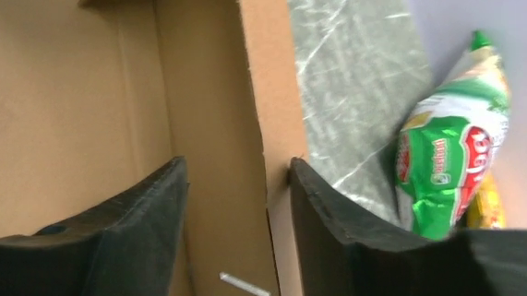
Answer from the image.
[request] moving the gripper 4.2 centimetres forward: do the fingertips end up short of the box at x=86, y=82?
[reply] Yes.
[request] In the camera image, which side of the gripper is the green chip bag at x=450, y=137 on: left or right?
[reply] Right.
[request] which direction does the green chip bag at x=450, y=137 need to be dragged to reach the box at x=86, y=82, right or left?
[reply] Left.
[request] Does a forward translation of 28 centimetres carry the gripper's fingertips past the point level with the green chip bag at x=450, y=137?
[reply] Yes.
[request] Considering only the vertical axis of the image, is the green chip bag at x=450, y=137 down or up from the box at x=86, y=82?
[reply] Down.
